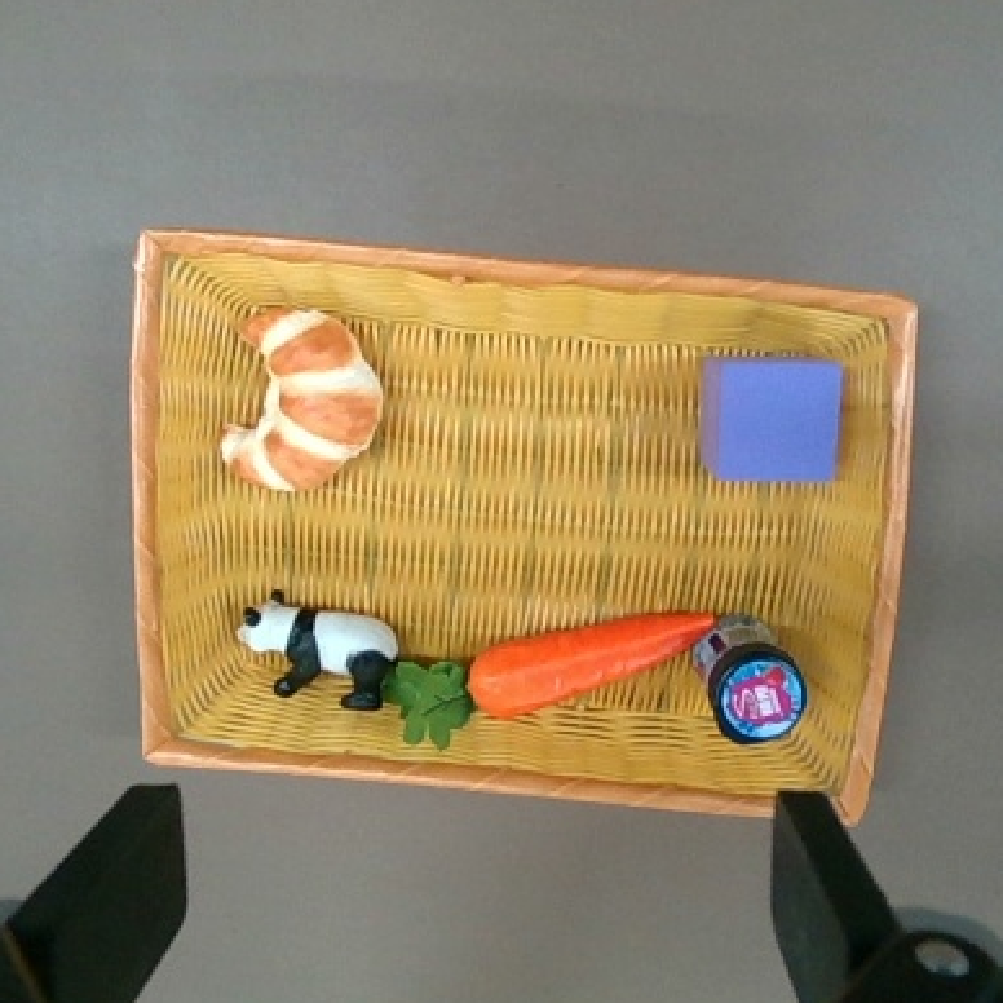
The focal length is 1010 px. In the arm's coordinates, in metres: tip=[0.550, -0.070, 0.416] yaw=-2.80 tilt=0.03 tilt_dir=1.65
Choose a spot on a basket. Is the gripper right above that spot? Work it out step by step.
Basket: at (528, 492)
Where the gripper would land: (529, 495)
Gap right in the image ≈ 0.001 m
Gap up in the image ≈ 0.002 m
Image right, in the arm's axes = (cos(yaw), sin(yaw)) = (cos(-2.80), sin(-2.80)) = (-0.942, -0.335)
Image up, in the arm's axes = (-sin(yaw), cos(yaw)) = (0.335, -0.942)
Move = gap right × image right + gap up × image up = 0.001 × (-0.942, -0.335) + 0.002 × (0.335, -0.942) = (0.000, -0.002) m
Target = tip + move = (0.550, -0.070) + (0.000, -0.002) = (0.550, -0.072) m
Length of the move = √(0.000² + (-0.002)²) = 0.002 m
Lined up (within 0.02 m)? 0.002 < 0.02, so yes
